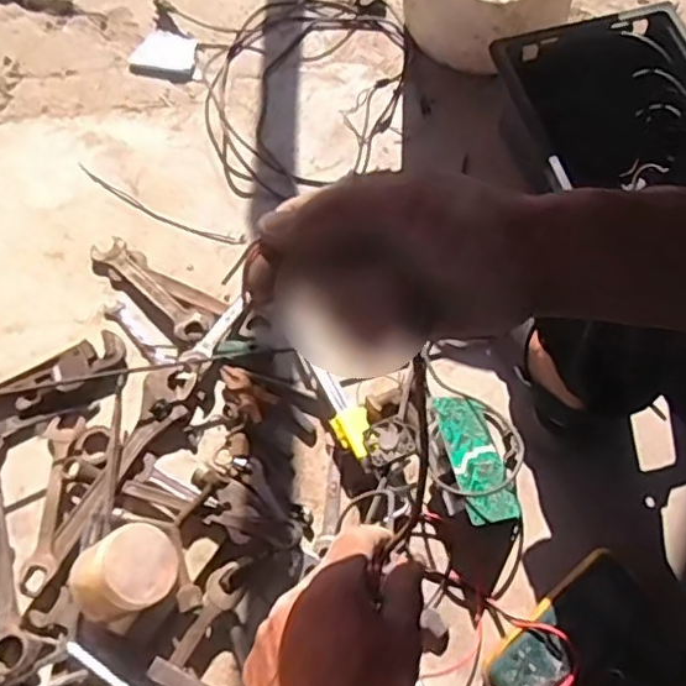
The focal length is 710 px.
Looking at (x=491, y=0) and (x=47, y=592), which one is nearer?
(x=47, y=592)

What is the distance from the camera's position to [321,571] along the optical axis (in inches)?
15.05

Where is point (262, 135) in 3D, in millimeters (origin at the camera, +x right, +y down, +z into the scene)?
(-111, -307, 1064)

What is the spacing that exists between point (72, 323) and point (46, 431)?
0.475 feet

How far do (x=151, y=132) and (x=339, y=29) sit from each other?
341mm

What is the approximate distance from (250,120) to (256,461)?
0.511 meters

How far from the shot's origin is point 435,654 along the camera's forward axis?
0.772 metres

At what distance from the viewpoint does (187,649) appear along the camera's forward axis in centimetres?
78.9

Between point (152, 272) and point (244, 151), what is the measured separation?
0.214 metres

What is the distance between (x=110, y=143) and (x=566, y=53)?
0.676 metres

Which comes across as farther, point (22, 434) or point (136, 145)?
point (136, 145)

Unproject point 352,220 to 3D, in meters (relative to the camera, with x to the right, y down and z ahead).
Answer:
(0.006, -0.051, 0.295)

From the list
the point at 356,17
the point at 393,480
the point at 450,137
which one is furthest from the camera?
the point at 356,17

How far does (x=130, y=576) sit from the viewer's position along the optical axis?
0.771 meters

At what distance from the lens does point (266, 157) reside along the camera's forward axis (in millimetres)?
1045

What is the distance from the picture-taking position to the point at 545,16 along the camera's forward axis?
96.9 centimetres

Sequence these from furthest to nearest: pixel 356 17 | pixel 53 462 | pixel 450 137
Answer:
pixel 356 17 > pixel 450 137 > pixel 53 462

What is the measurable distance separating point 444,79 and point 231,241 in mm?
399

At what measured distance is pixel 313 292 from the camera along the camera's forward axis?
31.4 cm

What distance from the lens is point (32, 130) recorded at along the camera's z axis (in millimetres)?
1143

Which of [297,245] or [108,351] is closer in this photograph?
[297,245]

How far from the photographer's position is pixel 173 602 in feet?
2.634

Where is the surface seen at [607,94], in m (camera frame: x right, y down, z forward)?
(0.364, -0.342, 0.920)
